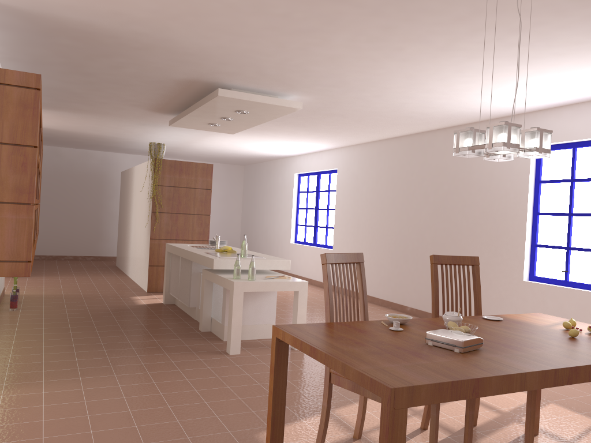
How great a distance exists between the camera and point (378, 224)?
7.80 metres

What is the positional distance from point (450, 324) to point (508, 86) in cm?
291

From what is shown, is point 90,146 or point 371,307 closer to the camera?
point 371,307

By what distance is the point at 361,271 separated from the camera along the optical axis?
2.90 m

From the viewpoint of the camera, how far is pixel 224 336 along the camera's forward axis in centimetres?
497

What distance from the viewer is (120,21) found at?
11.3 ft

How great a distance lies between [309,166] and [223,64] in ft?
18.6

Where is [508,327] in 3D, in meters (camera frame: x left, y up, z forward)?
(-1.10, -0.54, 2.63)

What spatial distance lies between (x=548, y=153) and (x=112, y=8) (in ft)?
8.84

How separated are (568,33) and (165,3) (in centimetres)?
251

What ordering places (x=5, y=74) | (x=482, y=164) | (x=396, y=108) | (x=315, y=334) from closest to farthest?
(x=315, y=334) → (x=5, y=74) → (x=396, y=108) → (x=482, y=164)

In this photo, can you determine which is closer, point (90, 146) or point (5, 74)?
point (5, 74)

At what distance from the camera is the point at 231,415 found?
10.4 feet

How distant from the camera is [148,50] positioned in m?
4.06

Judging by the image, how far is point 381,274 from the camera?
7.67 m

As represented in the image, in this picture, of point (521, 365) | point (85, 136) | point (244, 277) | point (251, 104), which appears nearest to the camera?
point (521, 365)

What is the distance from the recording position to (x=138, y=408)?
318 centimetres

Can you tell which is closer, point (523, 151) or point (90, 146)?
point (523, 151)

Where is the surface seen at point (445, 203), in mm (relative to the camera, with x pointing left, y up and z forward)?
(-1908, 224, 6520)

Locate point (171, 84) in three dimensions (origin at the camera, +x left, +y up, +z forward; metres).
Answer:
(1.24, 1.37, 5.11)

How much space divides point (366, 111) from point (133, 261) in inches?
200

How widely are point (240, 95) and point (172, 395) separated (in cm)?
286

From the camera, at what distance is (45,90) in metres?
5.70
